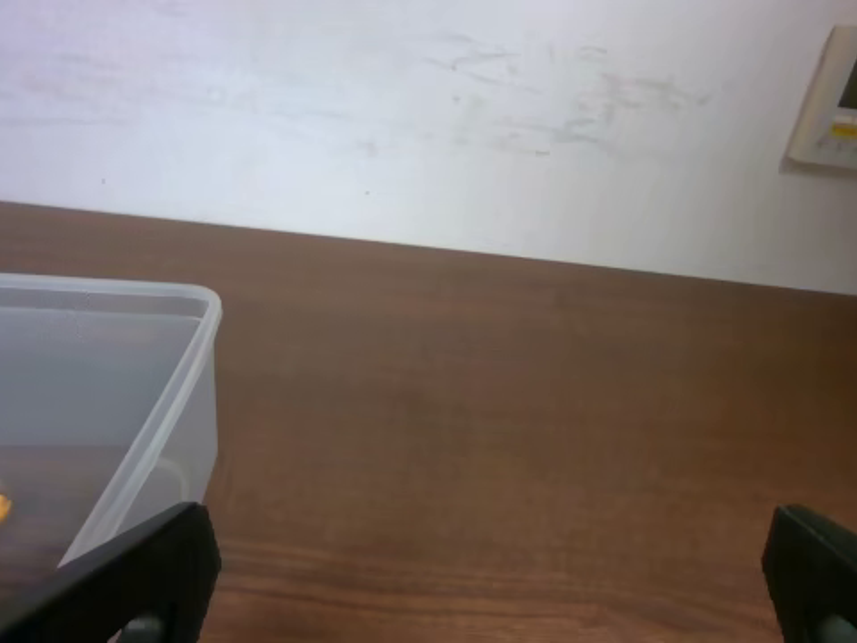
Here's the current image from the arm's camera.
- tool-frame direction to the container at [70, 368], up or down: down
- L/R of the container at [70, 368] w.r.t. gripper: left
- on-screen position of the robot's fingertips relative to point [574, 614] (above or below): above
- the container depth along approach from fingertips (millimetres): 184
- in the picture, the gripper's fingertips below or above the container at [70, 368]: below
